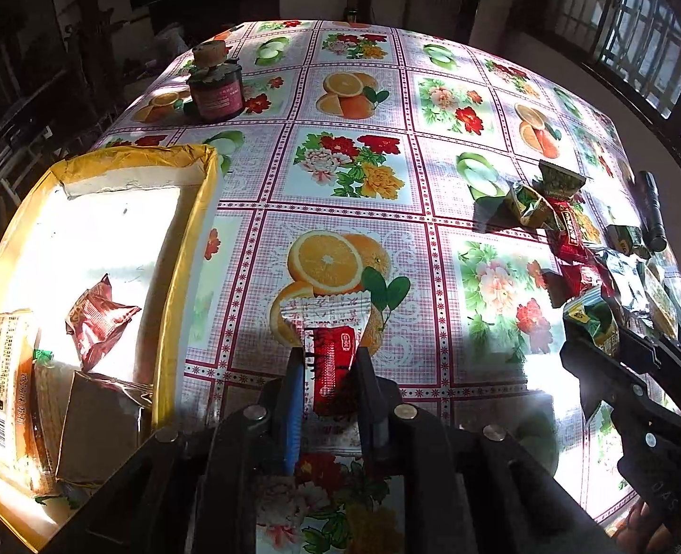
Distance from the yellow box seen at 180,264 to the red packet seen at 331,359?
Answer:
Approx. 8.9cm
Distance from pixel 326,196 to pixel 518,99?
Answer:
Approx. 33.2cm
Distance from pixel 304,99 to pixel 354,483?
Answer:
Approx. 35.3cm
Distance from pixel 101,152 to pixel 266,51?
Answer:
Approx. 29.6cm
